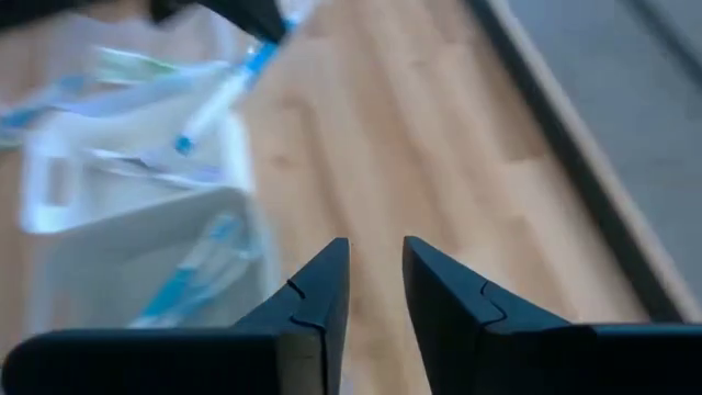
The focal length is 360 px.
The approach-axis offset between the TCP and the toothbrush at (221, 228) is 18.4 cm.
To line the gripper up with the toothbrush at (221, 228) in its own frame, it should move 12.2 cm left and 8.1 cm down.
